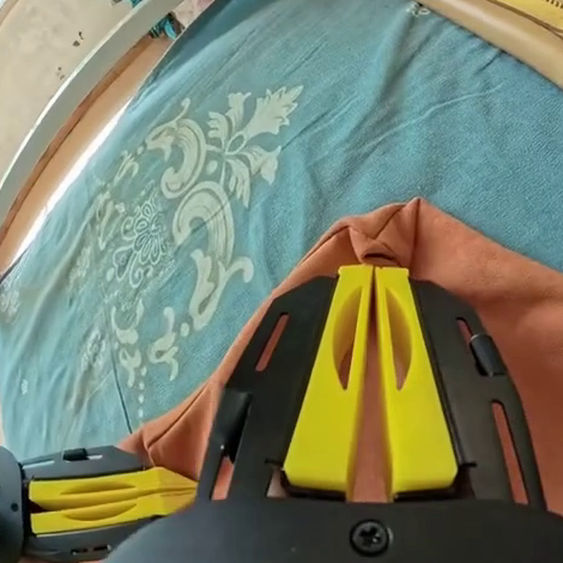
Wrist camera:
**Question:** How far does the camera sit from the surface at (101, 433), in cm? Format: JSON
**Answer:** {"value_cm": 33.5}

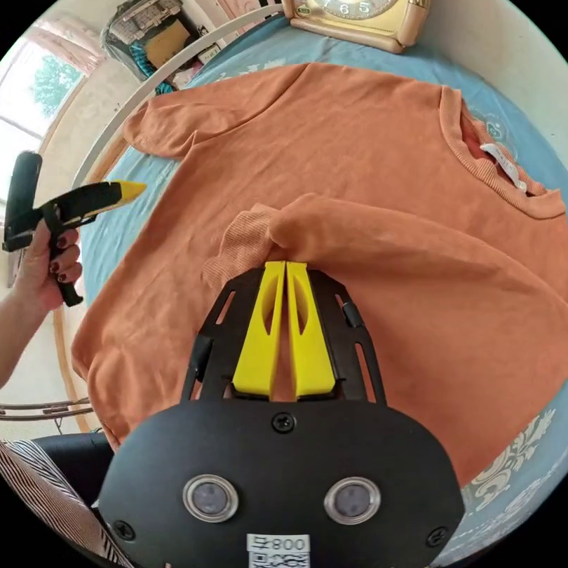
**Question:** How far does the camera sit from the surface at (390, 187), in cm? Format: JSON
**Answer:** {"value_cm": 16.6}

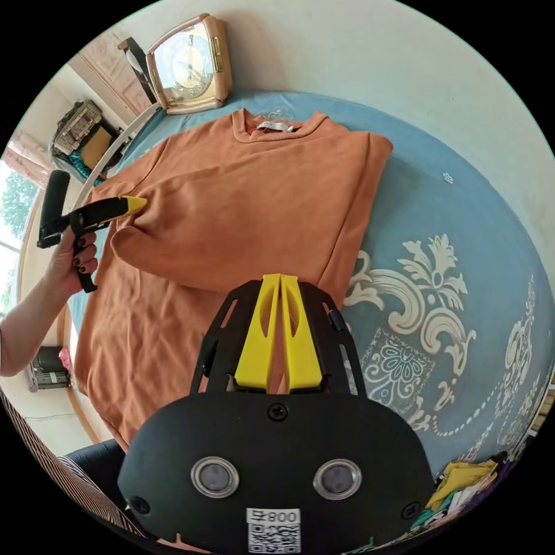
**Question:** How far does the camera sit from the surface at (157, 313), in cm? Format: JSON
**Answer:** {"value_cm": 23.9}

